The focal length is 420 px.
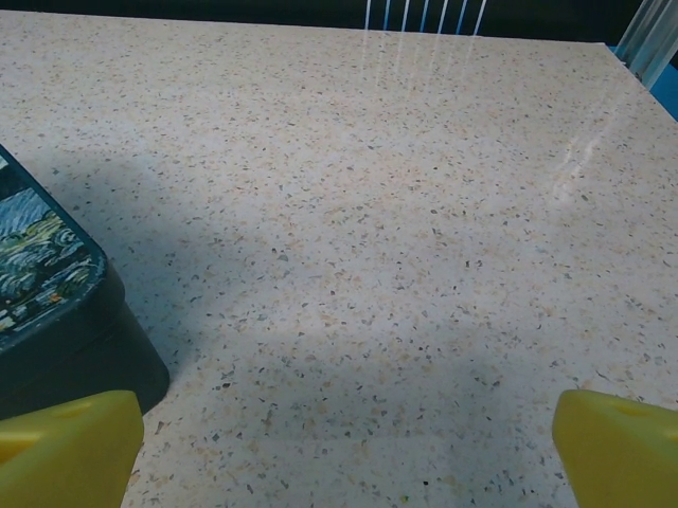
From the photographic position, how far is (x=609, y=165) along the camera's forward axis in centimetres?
27.8

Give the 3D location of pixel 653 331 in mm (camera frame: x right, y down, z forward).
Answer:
(149, 35, 195)

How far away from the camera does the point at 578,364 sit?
7.17 inches

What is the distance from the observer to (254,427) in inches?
6.18

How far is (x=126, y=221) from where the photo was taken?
21.8 cm

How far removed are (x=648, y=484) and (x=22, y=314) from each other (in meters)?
0.133

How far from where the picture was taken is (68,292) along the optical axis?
103mm

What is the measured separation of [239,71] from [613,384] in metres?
0.320

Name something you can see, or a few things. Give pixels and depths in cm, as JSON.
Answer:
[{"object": "box", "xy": [48, 307], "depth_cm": 10.1}]

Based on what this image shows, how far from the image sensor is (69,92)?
0.293 metres

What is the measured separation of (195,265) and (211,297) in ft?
0.072

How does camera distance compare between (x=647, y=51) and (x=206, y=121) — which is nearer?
(x=206, y=121)

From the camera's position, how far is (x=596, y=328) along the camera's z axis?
19.5 cm

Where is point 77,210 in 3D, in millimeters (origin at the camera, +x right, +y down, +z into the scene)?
(-142, -26, 222)

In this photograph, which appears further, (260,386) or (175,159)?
(175,159)

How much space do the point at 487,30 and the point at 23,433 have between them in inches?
18.90

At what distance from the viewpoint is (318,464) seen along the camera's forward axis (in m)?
0.150

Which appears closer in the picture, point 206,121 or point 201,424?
point 201,424
